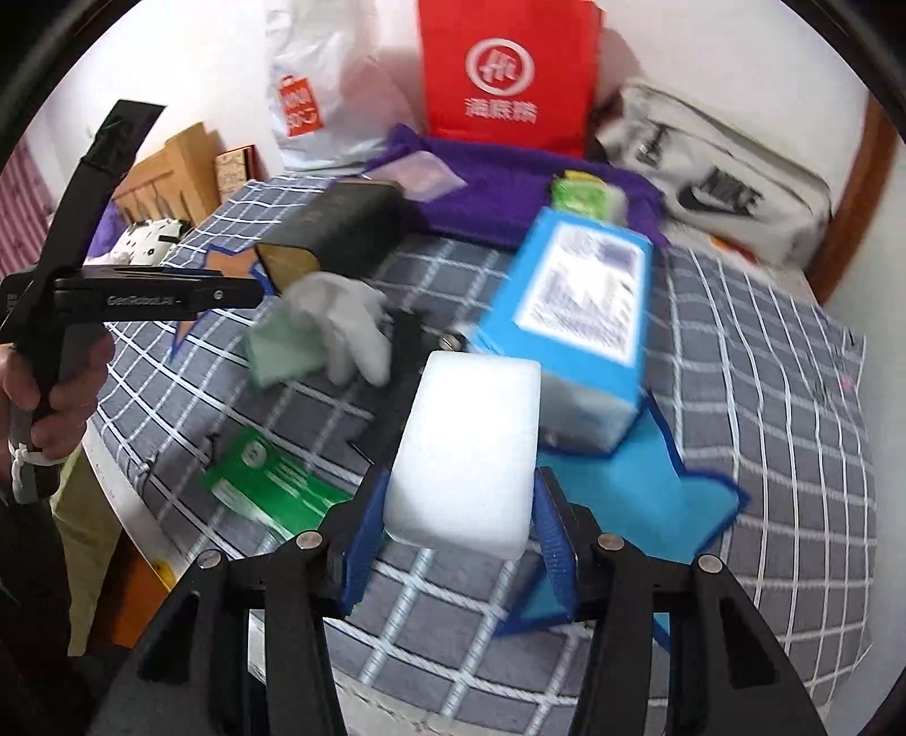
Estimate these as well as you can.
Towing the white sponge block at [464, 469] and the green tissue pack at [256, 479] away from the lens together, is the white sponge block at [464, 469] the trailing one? yes
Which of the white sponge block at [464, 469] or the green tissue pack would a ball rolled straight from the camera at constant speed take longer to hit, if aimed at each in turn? the green tissue pack
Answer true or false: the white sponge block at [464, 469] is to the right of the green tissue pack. true
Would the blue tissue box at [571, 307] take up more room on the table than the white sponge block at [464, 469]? yes
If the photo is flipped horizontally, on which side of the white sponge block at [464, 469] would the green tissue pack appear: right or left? right
